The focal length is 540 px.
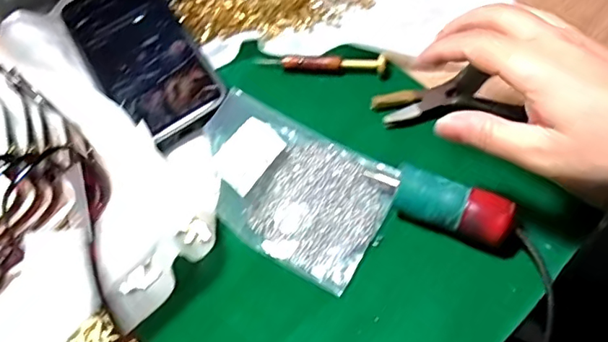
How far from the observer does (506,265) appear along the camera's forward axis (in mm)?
316

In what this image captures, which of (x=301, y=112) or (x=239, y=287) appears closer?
(x=239, y=287)

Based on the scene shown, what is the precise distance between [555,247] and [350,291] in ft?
0.409

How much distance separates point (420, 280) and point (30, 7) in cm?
37.3

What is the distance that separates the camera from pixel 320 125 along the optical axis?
1.351ft

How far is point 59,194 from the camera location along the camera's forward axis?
1.097ft

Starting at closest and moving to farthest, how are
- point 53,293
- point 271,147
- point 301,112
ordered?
point 53,293
point 271,147
point 301,112

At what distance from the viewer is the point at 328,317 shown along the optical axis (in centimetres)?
30.9

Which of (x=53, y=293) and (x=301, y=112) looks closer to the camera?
(x=53, y=293)

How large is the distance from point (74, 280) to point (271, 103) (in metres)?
0.183

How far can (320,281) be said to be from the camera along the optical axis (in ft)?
1.038

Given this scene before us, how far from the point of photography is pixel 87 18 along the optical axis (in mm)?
429

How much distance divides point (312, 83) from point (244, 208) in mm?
119

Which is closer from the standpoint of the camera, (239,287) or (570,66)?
(570,66)

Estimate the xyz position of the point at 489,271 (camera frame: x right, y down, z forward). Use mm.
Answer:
(108, 59, 316)

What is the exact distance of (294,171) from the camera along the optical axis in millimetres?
358

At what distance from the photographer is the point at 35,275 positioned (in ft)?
1.011

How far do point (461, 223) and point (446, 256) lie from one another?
0.077 feet

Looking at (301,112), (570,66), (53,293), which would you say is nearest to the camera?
(570,66)

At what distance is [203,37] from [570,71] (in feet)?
0.905

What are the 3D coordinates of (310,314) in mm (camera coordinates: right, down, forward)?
(4, 82, 310)

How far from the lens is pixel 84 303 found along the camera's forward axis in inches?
12.48

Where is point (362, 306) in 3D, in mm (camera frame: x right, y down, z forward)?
(33, 78, 312)
